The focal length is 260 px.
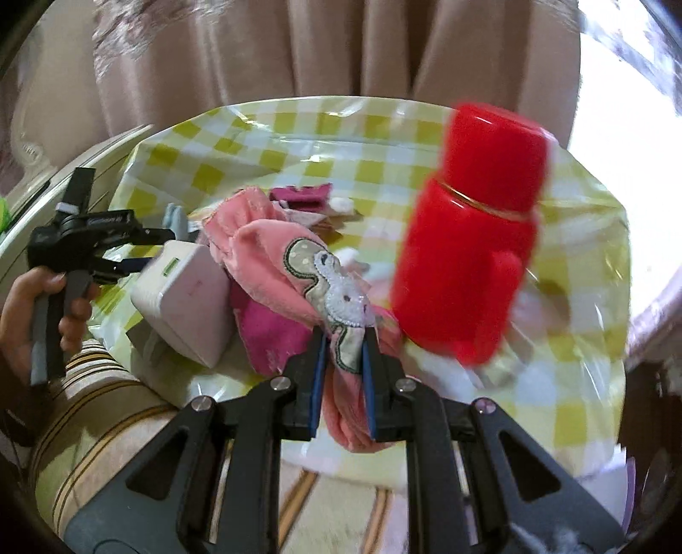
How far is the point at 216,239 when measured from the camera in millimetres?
138

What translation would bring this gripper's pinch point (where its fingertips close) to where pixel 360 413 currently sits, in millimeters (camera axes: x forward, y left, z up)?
(-32, -5, -25)

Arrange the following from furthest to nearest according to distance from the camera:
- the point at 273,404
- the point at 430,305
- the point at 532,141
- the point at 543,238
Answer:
the point at 543,238, the point at 430,305, the point at 532,141, the point at 273,404

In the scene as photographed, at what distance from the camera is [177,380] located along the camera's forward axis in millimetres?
226

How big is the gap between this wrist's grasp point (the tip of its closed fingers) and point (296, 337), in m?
0.12

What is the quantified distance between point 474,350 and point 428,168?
0.40 m

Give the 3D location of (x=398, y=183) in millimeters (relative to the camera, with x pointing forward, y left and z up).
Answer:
(500, -108, 166)

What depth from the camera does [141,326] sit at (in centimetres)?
23.9

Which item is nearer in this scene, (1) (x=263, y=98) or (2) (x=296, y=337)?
(2) (x=296, y=337)

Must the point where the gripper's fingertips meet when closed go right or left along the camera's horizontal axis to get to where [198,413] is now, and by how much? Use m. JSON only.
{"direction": "left", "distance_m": 0.044}

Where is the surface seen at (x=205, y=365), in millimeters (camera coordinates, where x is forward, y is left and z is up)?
(233, 145, -104)

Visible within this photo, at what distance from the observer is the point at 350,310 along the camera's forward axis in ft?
0.37

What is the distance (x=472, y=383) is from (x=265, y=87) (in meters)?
0.72

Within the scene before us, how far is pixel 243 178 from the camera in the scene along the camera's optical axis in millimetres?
515

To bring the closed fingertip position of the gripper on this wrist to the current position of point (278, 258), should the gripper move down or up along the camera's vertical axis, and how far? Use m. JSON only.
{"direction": "up", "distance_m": 0.040}

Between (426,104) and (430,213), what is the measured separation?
423mm

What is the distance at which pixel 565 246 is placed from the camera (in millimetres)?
282

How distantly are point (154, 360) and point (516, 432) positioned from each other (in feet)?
1.08

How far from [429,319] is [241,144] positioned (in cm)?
54.9

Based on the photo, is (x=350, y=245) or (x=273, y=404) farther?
(x=350, y=245)

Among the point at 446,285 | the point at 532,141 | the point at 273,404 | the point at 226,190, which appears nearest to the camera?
the point at 273,404

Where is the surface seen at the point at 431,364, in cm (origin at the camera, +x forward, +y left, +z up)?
(24.9, -9.0, -10.1)

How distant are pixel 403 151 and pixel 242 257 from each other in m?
0.49

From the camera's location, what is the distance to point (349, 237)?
0.40 meters

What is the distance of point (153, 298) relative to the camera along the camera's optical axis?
0.548 ft

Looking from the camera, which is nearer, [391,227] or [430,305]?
[430,305]

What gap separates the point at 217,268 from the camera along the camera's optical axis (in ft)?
0.74
